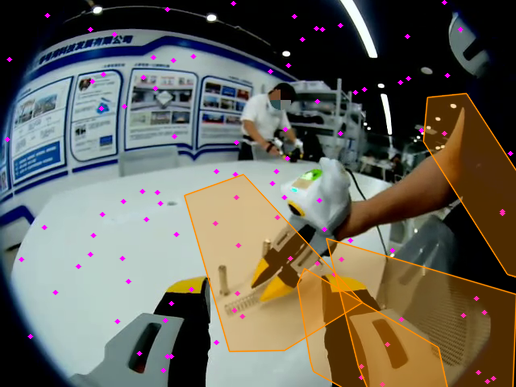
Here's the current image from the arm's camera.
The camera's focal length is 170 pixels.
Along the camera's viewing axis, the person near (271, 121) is 1.503 m out.
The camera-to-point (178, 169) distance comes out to 0.988 m.
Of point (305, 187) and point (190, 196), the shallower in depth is point (305, 187).
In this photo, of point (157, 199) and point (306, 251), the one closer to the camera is point (306, 251).
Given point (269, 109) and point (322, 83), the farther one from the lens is point (322, 83).
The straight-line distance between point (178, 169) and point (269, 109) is 0.994 m.
